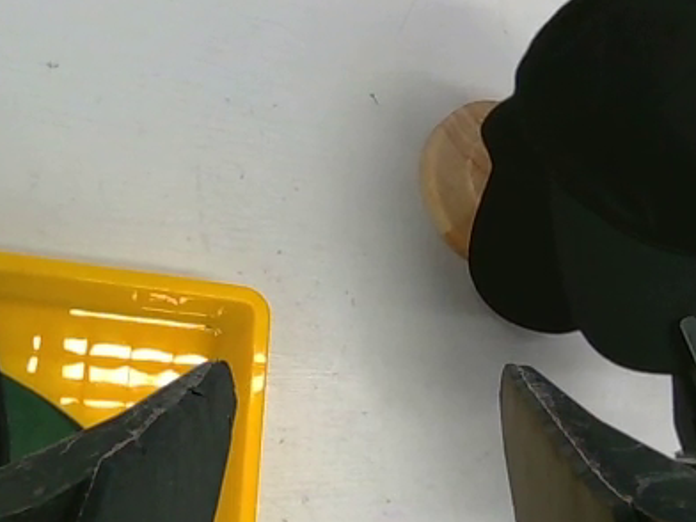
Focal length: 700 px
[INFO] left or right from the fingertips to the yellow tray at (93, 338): left
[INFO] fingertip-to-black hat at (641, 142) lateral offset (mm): 149 right
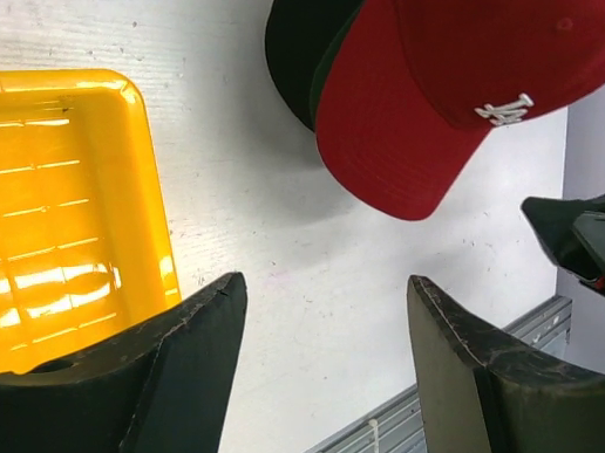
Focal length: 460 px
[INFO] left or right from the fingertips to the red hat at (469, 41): right
